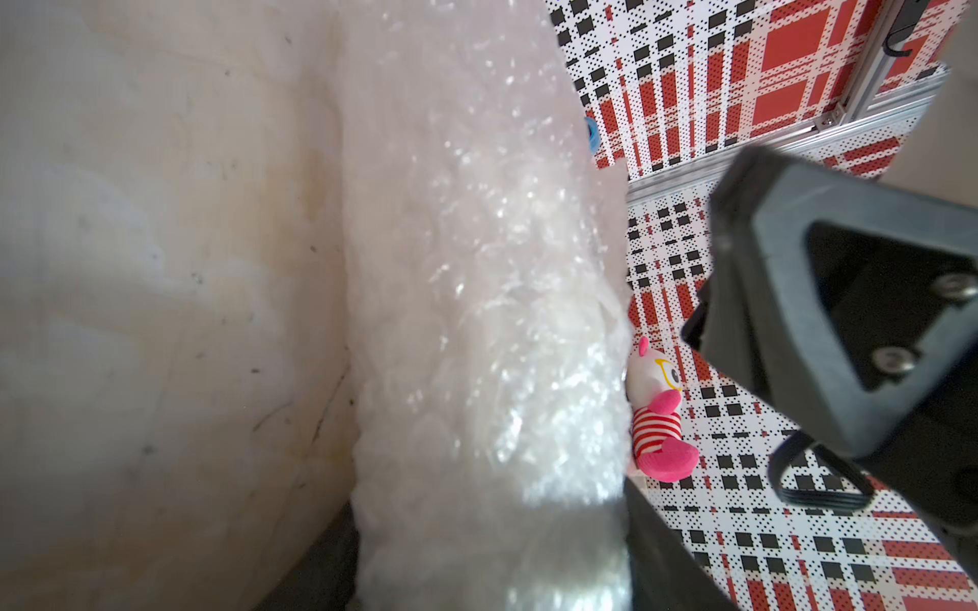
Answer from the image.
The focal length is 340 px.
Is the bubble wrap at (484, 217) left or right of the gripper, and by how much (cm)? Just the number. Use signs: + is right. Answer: -0.2
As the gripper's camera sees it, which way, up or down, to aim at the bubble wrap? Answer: up
